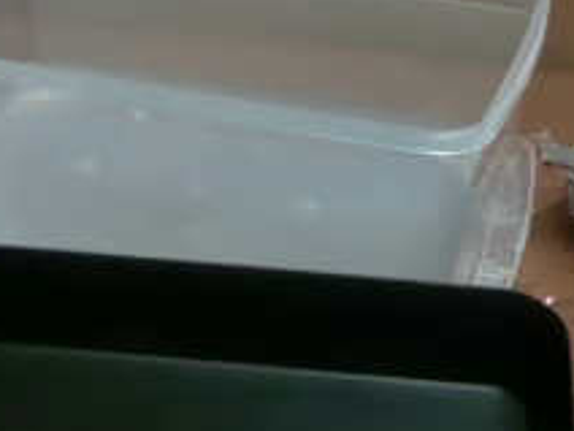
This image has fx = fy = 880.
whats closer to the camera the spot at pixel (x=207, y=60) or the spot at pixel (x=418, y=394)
Closer: the spot at pixel (x=418, y=394)
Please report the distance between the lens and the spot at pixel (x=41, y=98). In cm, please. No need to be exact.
Close to 36 cm.
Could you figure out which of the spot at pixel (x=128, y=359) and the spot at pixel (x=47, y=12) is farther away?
The spot at pixel (x=47, y=12) is deeper.
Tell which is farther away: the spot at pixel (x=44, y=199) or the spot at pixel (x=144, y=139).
The spot at pixel (x=44, y=199) is further away.
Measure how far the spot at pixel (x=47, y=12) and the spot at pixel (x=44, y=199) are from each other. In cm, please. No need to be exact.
My estimate is 18 cm.
